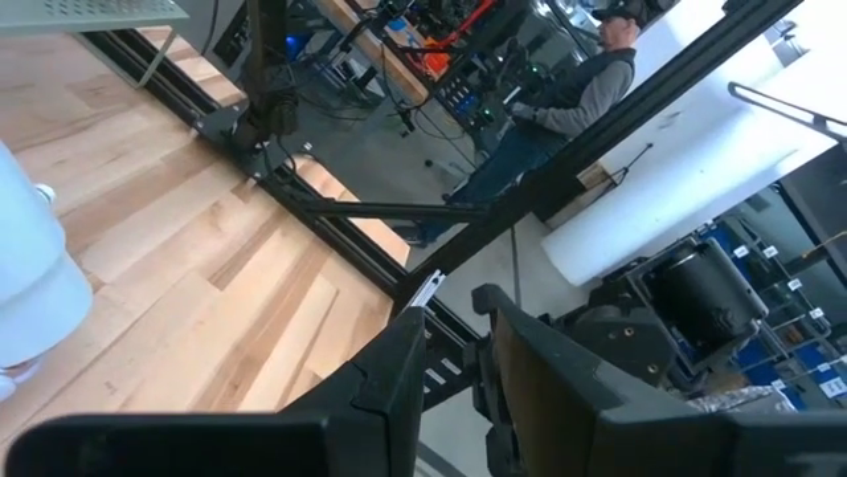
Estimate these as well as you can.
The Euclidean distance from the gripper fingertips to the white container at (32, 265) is twenty-eight centimetres.
